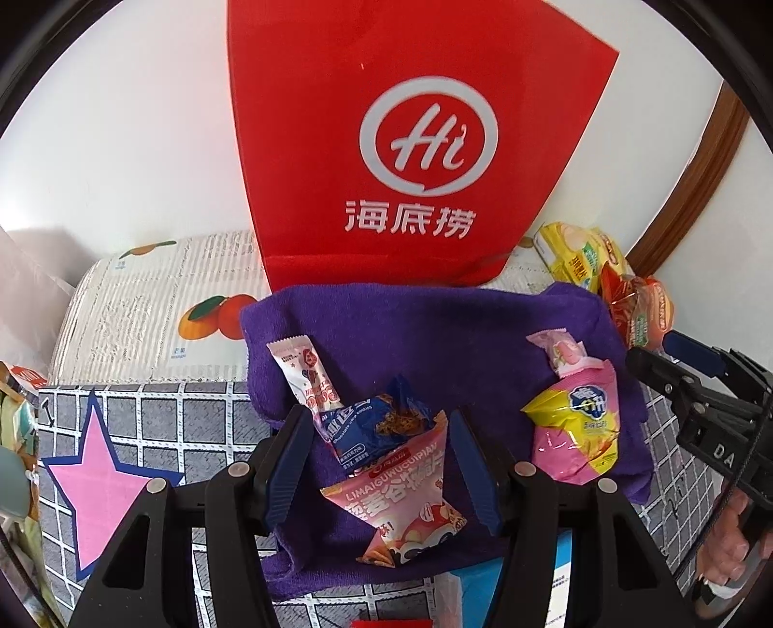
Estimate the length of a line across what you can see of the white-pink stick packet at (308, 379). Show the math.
Actual span ≈ 2.7 cm
Endpoints: (291, 390), (325, 370)
Span in the image = √((325 − 291)² + (390 − 370)²) = 39 px
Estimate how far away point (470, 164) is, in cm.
16.0
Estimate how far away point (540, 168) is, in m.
0.163
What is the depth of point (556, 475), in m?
0.181
